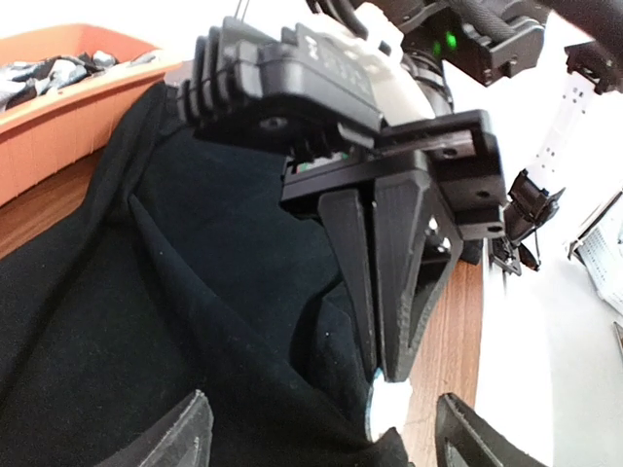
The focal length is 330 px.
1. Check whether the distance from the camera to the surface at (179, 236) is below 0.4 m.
Yes.
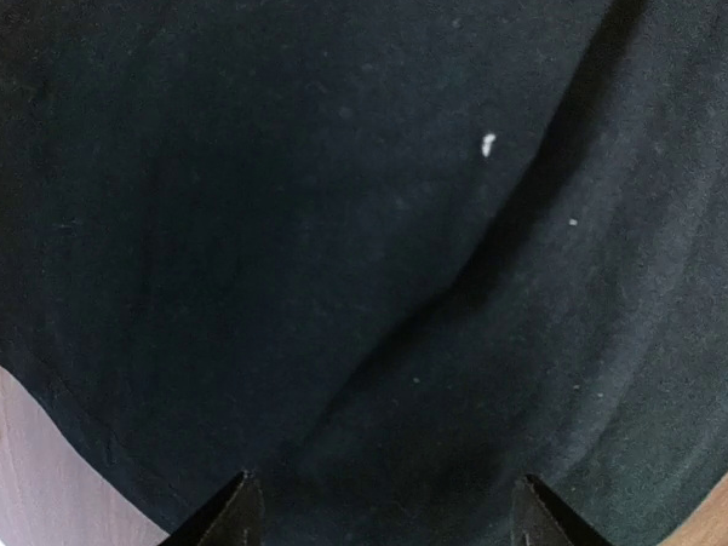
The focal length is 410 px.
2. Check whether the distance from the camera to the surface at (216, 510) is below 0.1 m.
Yes.
